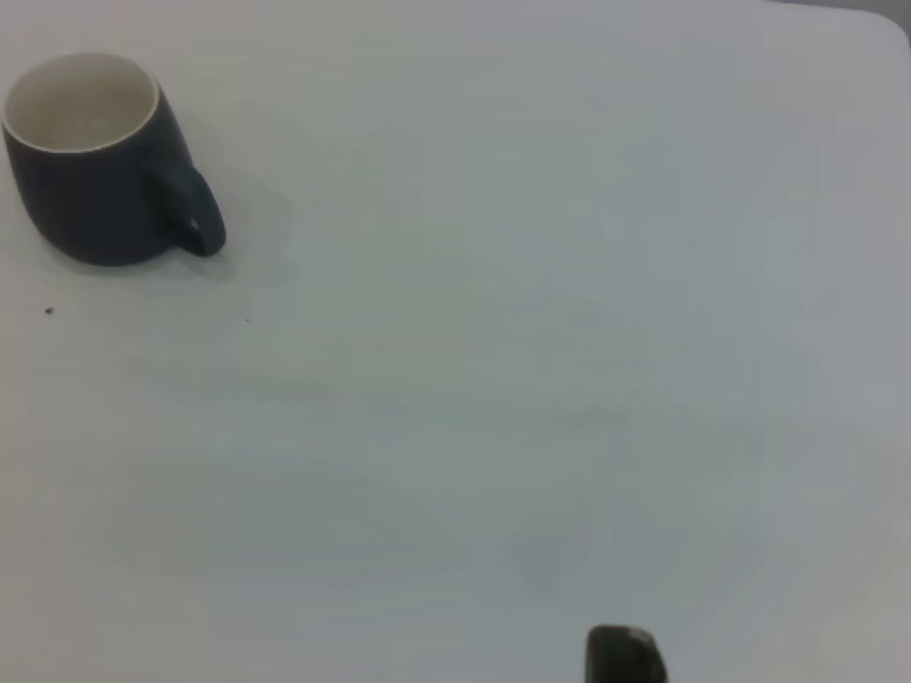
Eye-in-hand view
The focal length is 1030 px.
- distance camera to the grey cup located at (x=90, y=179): 53.3 centimetres.
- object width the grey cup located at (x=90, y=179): 9.3 centimetres.
